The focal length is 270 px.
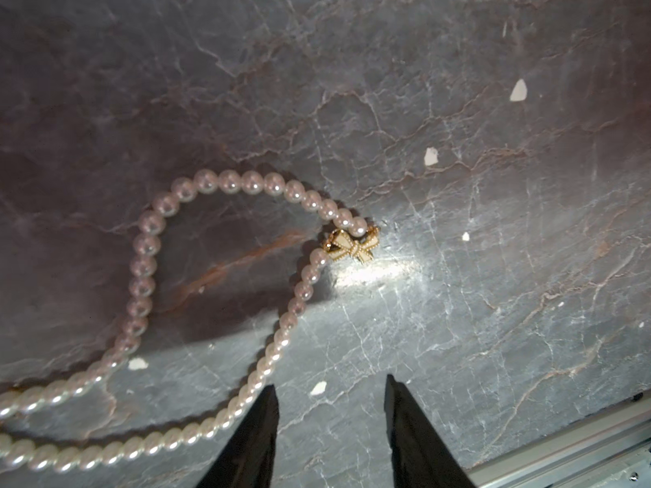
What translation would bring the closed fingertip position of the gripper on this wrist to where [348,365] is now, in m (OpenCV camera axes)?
(0.009, 0.008, 0.043)

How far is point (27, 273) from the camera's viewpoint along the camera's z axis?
0.301 feet

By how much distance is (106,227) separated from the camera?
0.094m

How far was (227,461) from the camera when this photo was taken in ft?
0.214

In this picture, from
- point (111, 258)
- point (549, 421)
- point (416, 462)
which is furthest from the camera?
point (549, 421)

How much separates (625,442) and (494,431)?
0.611 feet

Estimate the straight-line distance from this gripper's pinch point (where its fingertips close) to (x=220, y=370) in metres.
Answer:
0.055

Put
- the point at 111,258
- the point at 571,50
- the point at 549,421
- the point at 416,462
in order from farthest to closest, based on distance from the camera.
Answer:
the point at 549,421, the point at 571,50, the point at 111,258, the point at 416,462

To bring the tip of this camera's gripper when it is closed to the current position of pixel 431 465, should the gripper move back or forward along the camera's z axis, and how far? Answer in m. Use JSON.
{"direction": "back", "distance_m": 0.034}

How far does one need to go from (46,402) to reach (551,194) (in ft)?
0.767

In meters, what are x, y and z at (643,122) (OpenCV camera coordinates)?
(0.171, -0.061, 0.141)

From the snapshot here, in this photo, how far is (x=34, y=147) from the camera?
8.3 centimetres

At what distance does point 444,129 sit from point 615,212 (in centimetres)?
13.3

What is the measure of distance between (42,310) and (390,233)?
13.1 cm

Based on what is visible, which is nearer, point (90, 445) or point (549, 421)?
point (90, 445)

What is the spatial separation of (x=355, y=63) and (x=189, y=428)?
6.09 inches

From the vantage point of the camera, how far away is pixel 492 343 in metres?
0.163

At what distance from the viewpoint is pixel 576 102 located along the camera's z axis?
127 millimetres

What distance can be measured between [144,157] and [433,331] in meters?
0.148

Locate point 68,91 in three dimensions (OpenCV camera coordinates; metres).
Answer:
(-0.074, -0.041, 0.081)

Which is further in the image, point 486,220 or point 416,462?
point 486,220

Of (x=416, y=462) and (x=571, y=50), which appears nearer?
(x=416, y=462)

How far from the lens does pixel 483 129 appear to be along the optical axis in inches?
4.66

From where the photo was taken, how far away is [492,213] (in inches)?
5.25

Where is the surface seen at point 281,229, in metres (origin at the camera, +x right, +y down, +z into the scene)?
(-0.017, -0.005, 0.109)

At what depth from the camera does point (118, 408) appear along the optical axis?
0.374 feet

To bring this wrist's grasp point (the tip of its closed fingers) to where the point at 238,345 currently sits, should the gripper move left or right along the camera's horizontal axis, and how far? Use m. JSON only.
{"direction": "left", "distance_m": 0.040}
